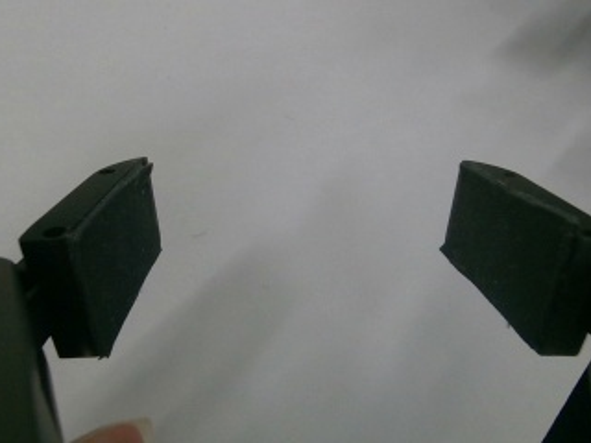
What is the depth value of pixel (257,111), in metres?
about 0.17 m

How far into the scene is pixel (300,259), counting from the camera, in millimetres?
about 147 mm

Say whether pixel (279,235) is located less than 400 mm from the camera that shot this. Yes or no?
yes

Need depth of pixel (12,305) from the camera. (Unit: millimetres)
about 62 mm

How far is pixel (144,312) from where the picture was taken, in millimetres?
about 130 mm

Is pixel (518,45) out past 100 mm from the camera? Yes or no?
yes

